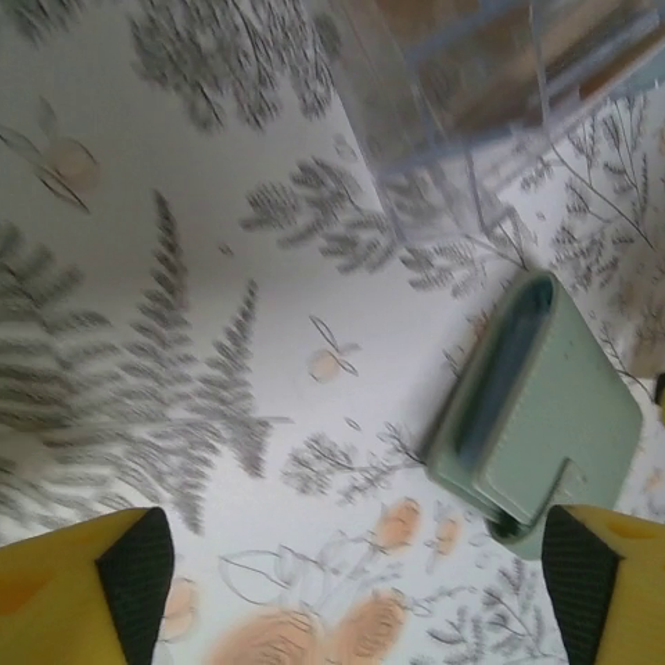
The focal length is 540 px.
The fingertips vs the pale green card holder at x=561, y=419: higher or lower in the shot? lower
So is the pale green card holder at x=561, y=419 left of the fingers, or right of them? right
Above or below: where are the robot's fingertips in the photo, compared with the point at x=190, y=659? above
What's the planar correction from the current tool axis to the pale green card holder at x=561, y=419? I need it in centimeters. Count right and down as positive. [7.0, 3.3]
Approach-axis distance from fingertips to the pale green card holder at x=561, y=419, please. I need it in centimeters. 8.0
